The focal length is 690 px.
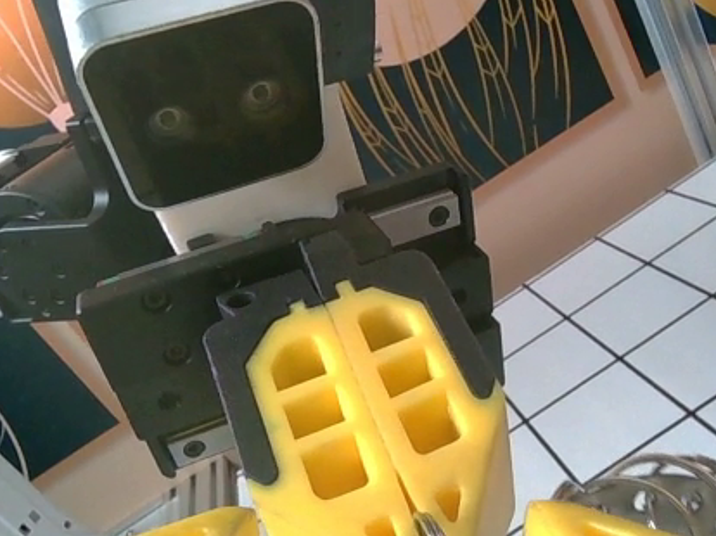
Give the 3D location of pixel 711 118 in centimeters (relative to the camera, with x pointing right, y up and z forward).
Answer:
(42.7, 18.1, 81.4)

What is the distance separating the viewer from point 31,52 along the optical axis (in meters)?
0.68

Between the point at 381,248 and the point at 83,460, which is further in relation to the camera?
the point at 83,460

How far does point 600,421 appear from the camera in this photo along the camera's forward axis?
0.55 metres

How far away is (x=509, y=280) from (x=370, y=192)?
69.3cm

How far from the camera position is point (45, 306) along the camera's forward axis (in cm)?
25.9

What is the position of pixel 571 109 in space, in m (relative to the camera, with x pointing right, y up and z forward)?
(0.252, 0.186, 0.802)

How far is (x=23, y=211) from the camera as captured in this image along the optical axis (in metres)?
0.25

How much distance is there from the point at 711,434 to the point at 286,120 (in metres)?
0.45

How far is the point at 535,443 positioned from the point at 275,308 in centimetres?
47.2

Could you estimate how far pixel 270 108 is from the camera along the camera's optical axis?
140 mm

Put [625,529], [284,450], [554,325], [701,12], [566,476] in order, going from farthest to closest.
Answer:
[701,12], [554,325], [566,476], [284,450], [625,529]

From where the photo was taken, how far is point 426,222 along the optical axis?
0.604 ft

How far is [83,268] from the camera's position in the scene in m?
0.24

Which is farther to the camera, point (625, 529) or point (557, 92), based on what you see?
point (557, 92)

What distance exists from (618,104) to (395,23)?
28.9cm

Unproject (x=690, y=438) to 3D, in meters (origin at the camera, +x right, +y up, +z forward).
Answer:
(0.242, -0.124, 0.484)

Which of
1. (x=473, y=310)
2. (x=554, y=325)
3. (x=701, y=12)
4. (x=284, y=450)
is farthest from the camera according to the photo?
(x=701, y=12)

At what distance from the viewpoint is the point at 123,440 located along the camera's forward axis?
81.0 cm

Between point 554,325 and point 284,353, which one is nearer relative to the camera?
point 284,353

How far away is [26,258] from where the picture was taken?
0.25 metres

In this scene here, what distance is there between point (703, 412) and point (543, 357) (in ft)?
0.59

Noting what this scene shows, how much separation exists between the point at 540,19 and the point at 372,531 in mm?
755
